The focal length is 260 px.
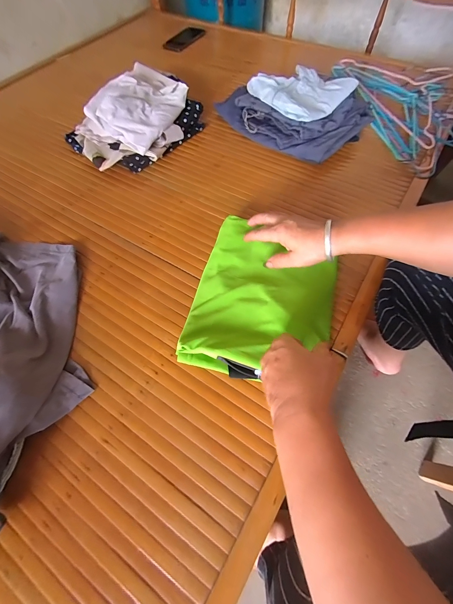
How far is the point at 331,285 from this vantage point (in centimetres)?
40.7

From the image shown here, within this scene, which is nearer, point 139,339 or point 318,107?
point 139,339

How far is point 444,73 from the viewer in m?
0.67

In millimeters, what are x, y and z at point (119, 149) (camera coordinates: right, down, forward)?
(-226, -322, 556)

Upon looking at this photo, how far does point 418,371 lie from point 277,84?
764 mm

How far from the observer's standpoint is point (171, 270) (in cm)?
45.5

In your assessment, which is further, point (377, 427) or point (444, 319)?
point (377, 427)

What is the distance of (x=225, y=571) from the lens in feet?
0.91

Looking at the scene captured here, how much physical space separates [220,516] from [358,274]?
391 mm

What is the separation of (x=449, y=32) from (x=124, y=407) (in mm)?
1707

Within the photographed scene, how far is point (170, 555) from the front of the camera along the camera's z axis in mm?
289

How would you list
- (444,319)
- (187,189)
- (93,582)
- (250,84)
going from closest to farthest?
(93,582)
(444,319)
(187,189)
(250,84)

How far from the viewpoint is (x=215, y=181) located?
0.55 m

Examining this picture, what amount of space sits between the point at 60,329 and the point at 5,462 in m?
0.17

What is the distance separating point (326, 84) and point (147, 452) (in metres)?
0.79

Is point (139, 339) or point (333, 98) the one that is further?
point (333, 98)

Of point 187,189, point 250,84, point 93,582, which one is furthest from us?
point 250,84

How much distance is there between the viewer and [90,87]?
747mm

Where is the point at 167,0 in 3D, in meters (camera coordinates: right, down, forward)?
(-0.228, -1.175, 1.030)

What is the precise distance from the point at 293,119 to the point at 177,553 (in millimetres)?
742

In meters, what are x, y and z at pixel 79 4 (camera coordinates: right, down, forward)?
(-0.505, -1.019, 0.906)

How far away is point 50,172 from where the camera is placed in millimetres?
587

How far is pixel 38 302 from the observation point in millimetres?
410
